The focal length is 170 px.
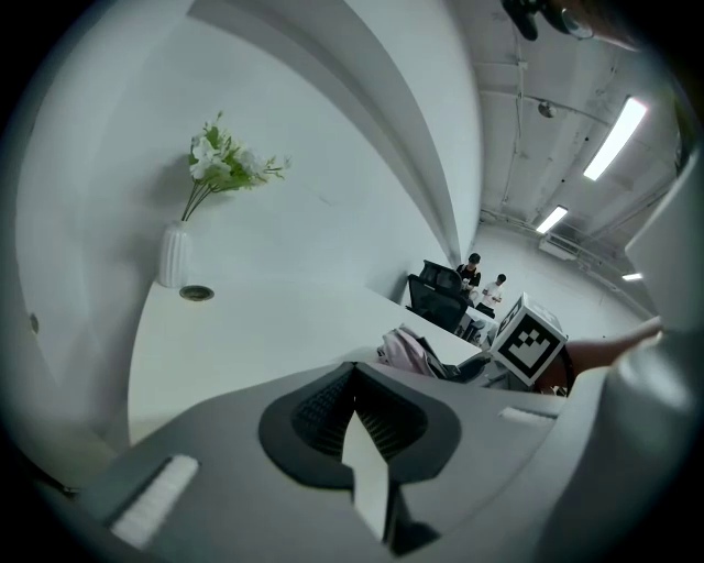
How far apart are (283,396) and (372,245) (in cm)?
74.8

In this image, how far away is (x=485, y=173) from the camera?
2.13 metres

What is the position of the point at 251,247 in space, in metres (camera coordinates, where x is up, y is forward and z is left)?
(0.083, 0.380, 0.255)

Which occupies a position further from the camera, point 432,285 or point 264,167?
point 432,285

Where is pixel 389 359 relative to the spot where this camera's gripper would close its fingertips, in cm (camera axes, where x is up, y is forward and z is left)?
(-6.3, 11.9, -4.8)

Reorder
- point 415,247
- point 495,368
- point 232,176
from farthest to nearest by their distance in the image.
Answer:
point 415,247 > point 232,176 > point 495,368

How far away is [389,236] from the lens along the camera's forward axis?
859mm

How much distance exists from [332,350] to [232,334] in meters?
0.16

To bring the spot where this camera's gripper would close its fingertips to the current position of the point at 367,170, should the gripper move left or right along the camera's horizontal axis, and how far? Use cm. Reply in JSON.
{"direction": "right", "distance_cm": 5.3}

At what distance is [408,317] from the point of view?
1.987 feet

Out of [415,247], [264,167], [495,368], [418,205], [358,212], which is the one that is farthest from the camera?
[415,247]

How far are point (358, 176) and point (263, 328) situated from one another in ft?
1.85

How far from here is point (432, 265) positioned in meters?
1.06

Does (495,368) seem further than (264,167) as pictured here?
No

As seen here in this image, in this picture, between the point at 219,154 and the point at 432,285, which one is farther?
the point at 432,285

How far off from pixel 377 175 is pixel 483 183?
318.6 cm

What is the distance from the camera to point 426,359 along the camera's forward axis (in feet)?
0.70

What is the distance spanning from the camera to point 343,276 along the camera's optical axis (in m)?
0.70

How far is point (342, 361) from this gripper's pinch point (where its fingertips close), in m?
0.16

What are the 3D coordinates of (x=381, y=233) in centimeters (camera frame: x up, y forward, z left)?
(22.9, 78.5, -14.2)

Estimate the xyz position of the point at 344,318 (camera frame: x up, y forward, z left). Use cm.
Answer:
(-9.5, 40.8, 1.8)

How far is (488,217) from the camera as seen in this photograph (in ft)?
10.88

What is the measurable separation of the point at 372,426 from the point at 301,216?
487 mm

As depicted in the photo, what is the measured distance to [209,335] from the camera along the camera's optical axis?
0.18 metres

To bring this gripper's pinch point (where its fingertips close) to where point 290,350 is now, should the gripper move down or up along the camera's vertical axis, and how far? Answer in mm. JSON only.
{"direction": "down", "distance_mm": 53}

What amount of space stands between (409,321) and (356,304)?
19.9cm

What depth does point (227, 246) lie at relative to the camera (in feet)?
1.09
